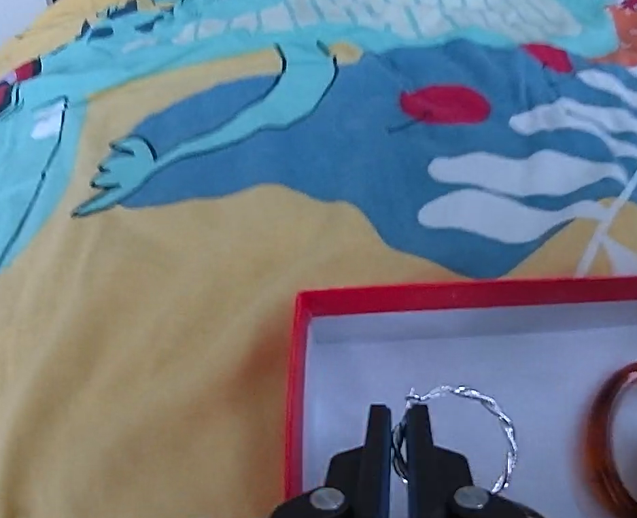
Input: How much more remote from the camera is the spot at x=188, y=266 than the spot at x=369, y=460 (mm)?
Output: Something like 107 mm.
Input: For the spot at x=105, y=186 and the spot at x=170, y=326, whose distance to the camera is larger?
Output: Probably the spot at x=105, y=186.
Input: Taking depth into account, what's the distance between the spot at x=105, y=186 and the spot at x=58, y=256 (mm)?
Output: Straight line: 55 mm.
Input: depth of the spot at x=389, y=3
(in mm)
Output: 379 mm.
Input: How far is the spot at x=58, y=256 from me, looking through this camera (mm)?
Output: It's roughly 215 mm from the lens.
